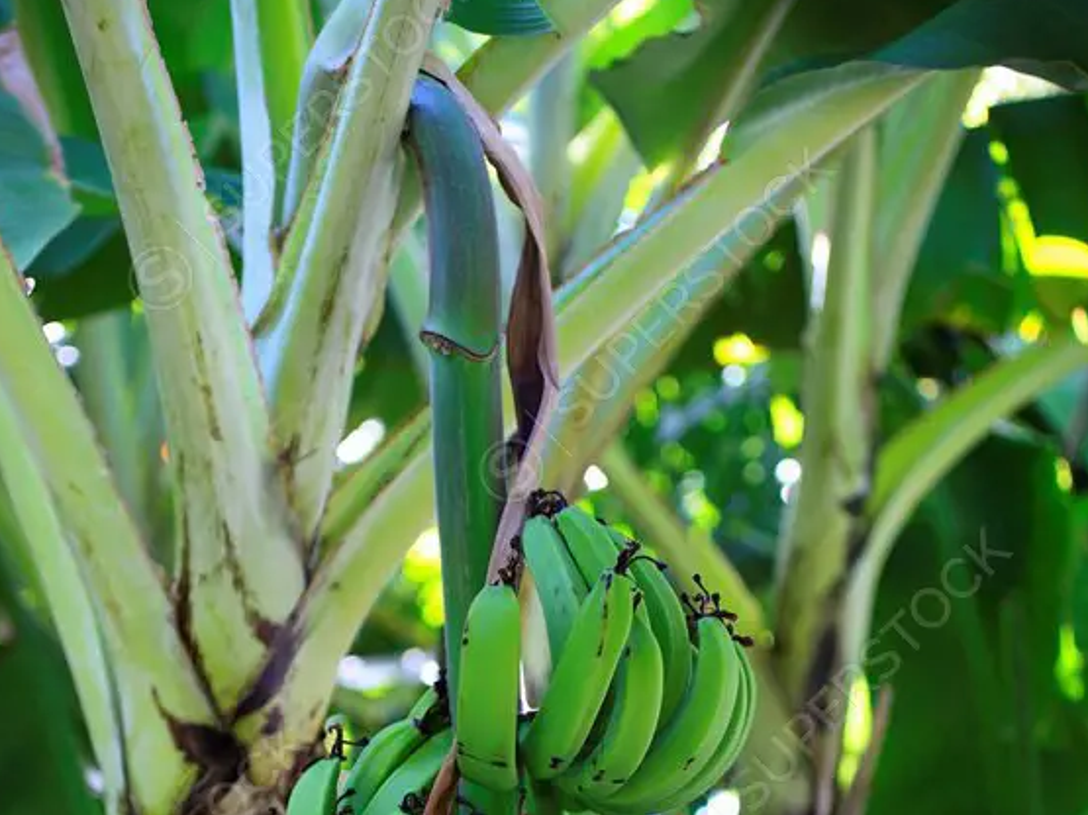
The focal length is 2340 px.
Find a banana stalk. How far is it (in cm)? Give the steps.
Location: (463, 345)
Endpoints: (426, 73), (457, 671)
Size in pixels = √((457 - 426)² + (671 - 73)²) = 599 px
Actual size ≈ 44.8 cm
Distance = focal length · actual size / size in pixels = 2340 · 44.8 / 599 = 175.0 cm
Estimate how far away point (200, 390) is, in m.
2.171
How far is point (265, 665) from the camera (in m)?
2.253
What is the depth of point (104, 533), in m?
2.231
